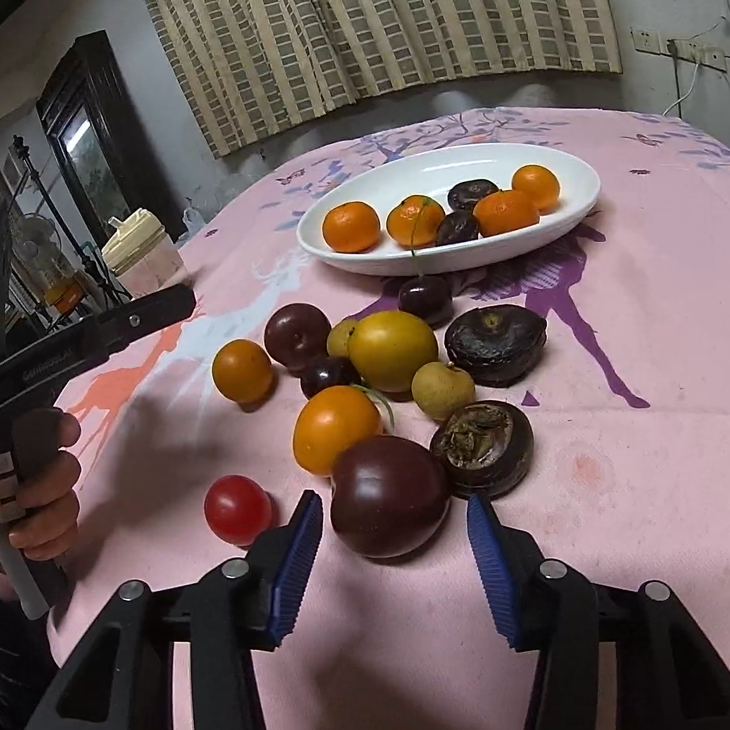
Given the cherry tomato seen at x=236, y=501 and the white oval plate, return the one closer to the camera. the cherry tomato
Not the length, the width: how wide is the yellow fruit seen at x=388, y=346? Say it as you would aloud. three centimetres
